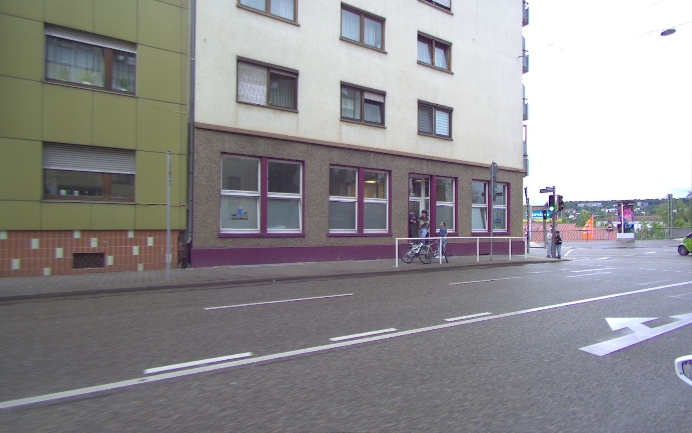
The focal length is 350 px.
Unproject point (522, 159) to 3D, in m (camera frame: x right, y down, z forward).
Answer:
(10.47, -3.46, 21.36)

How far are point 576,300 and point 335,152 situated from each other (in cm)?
950

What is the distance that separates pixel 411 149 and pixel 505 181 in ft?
22.5

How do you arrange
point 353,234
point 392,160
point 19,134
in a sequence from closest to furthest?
point 19,134 → point 353,234 → point 392,160

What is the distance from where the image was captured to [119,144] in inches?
404

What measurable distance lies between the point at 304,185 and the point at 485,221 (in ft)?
34.5

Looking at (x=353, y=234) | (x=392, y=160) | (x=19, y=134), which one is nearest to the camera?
(x=19, y=134)

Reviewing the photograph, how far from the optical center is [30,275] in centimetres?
900

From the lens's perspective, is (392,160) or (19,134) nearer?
(19,134)

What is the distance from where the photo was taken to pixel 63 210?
961 centimetres

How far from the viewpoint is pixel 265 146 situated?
12.5 m

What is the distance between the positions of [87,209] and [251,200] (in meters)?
4.69

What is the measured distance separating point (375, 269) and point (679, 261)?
1301cm

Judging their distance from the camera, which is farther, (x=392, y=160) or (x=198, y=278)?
(x=392, y=160)

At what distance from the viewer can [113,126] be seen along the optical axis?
10180 mm

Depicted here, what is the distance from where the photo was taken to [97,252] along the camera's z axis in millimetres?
10121

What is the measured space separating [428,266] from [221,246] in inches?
288

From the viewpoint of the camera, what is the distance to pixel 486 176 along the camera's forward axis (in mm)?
18407

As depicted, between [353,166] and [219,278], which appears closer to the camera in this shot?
[219,278]

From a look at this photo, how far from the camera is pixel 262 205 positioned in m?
12.4

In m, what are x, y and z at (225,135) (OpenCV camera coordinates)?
(-4.10, -2.67, 11.80)

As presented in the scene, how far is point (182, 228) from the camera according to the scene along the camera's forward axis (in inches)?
443

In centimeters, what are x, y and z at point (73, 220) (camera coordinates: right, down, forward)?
(-752, 4, 971)
